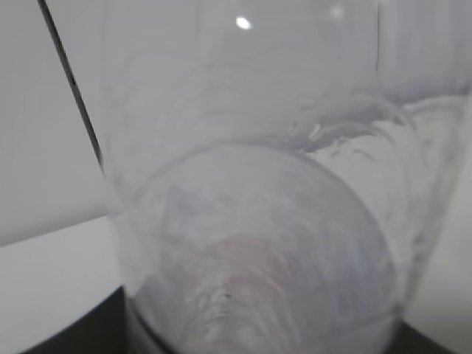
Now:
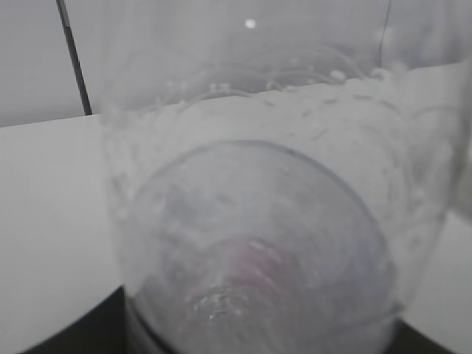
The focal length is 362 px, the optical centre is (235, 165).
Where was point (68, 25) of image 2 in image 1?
[94, 140]
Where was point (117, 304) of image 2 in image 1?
on the gripper
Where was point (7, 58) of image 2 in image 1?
[45, 177]
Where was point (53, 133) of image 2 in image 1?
[90, 236]
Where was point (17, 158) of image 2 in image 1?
[61, 268]
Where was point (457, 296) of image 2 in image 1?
out of view
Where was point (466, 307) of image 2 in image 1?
out of view
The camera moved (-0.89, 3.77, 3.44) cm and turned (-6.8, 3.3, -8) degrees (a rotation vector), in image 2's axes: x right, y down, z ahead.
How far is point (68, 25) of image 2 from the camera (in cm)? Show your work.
Same point in image 1: (94, 140)
Lens distortion: small
Without the rotation = (94, 140) rotated by (6.8, -3.3, 8) degrees = (75, 73)
Disparity in y = 73 - 25 = 48 px
Pixels from centre = 73 - 165 = -92 px
Depth = (focal length * move down - pixels from centre * move ahead) / disparity = (362 * 3.77 - (-92) * 3.44) / 48 = (1364.74 - (-316.48)) / 48 = 1681.22 / 48 = 35.0 cm
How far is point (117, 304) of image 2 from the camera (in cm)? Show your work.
Same point in image 1: it moves with the camera, so can't triangulate
Estimated depth ~ 8.3 cm
